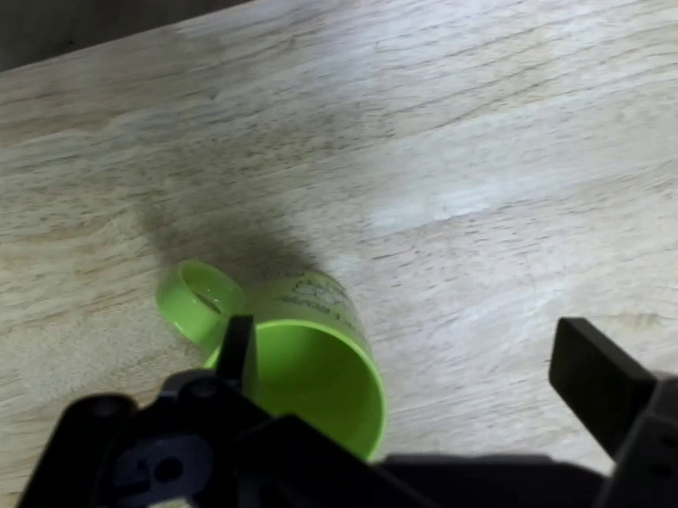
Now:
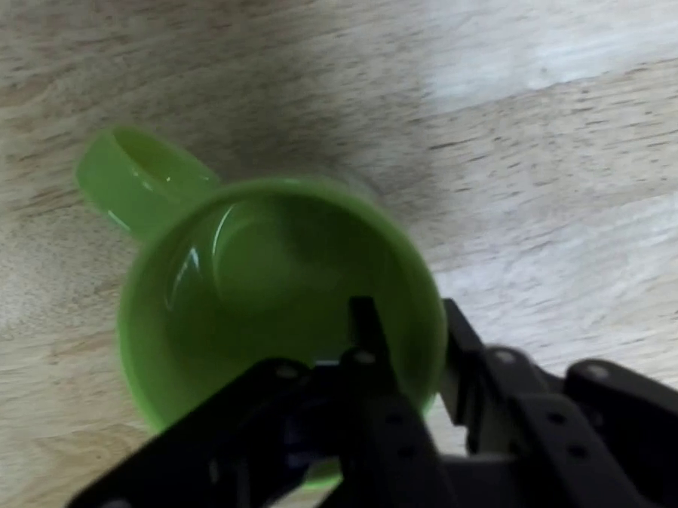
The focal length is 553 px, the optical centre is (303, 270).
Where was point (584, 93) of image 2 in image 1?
[472, 221]
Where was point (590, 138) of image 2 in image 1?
[477, 250]
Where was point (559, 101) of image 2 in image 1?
[455, 227]
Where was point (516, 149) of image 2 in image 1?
[430, 258]
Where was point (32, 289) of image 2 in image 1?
[91, 362]
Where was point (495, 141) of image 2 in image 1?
[416, 253]
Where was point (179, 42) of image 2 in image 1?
[199, 193]
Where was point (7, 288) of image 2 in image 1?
[72, 363]
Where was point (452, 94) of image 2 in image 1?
[385, 224]
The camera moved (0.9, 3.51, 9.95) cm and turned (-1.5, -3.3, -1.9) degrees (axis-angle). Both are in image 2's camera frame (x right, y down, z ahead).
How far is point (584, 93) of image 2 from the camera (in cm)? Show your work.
In image 1: (472, 221)
Lens distortion: small
With the camera's turn undone = (472, 221) rotated by (1.5, 3.3, 1.9) degrees = (510, 212)
Disparity in y = 212 - 93 = 119 px
Pixels from centre = 212 - 270 = -58 px
Depth = (focal length · move down - pixels from centre · move ahead) / disparity = (553 · 3.51 - (-58) · 9.95) / 119 = (1941.03 - (-577.1)) / 119 = 2518.13 / 119 = 21.2 cm
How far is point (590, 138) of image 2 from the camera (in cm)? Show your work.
In image 1: (477, 250)
Lens distortion: small
With the camera's turn undone = (477, 250) rotated by (1.5, 3.3, 1.9) degrees = (514, 241)
Disparity in y = 241 - 138 = 103 px
Pixels from centre = 241 - 270 = -29 px
Depth = (focal length · move down - pixels from centre · move ahead) / disparity = (553 · 3.51 - (-29) · 9.95) / 103 = (1941.03 - (-288.55)) / 103 = 2229.58 / 103 = 21.6 cm
